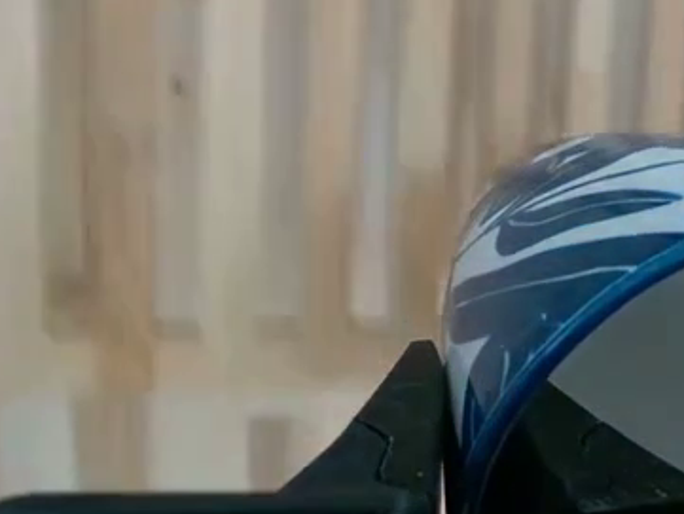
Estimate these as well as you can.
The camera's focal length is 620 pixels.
The spot at 93,129 from the spot at 179,439, distance?
Options: 0.040 m | 0.085 m
0.085 m
Would you say the spot at 287,308 lies more than 0.35 m from where the camera is?
Options: Yes | No
No
For the spot at 93,129 and the spot at 478,437, how much farther from the camera is the first?
Options: 0.014 m | 0.086 m | 0.047 m | 0.026 m
0.086 m
What is the true 3D distance from the spot at 180,433 to the spot at 576,4?
Options: 0.173 m | 0.444 m | 0.277 m
0.173 m
What distance separates the spot at 179,439 from the camera?
Options: 0.172 m | 0.060 m | 0.102 m
0.172 m
From the camera, how far is the spot at 576,4?
Options: 0.185 m | 0.284 m
0.185 m
Camera-to-spot at 503,293 range?
Options: 0.170 m | 0.093 m
0.093 m
What's the distance to the spot at 180,433 from the camera position?
Options: 0.337 m | 0.660 m | 0.172 m
0.172 m
